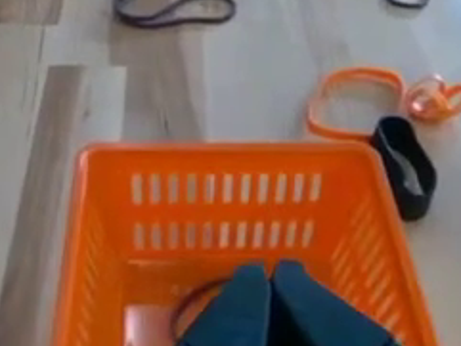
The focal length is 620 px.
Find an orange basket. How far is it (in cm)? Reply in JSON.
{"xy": [188, 211], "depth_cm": 24.9}
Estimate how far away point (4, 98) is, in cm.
33.1
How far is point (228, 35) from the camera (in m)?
0.38
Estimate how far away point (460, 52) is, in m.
0.38
